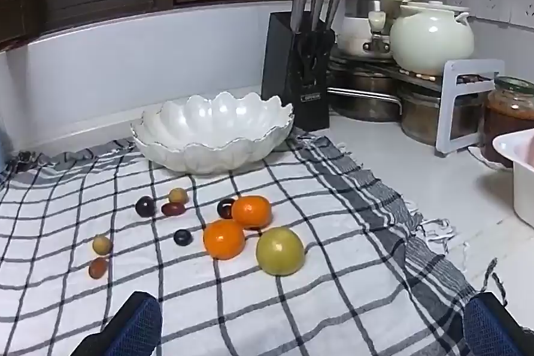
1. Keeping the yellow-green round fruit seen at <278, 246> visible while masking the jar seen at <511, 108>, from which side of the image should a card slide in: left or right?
right
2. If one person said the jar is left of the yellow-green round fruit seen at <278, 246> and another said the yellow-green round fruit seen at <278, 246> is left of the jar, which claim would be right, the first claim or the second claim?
the second claim
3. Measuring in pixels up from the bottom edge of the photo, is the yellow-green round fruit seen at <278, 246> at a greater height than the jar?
no
